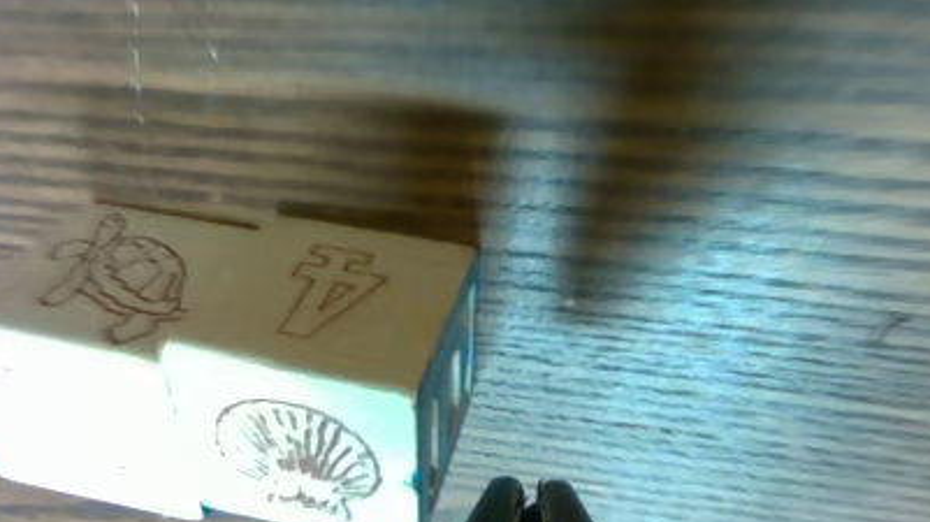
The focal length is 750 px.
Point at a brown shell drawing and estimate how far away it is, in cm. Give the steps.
Location: (288, 446)
Opposite edges: (216, 436), (380, 477)
Size in pixels = √((380 - 216)² + (477 - 436)²) = 169 px
Real size ≈ 2.1 cm
Distance from the camera = focal length × real size / size in pixels = 750 × 2.1 / 169 = 9.3 cm
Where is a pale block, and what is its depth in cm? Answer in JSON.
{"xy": [318, 360], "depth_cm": 8.5}
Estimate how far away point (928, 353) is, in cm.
10.2
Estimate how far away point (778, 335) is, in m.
0.105
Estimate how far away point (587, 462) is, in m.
0.126
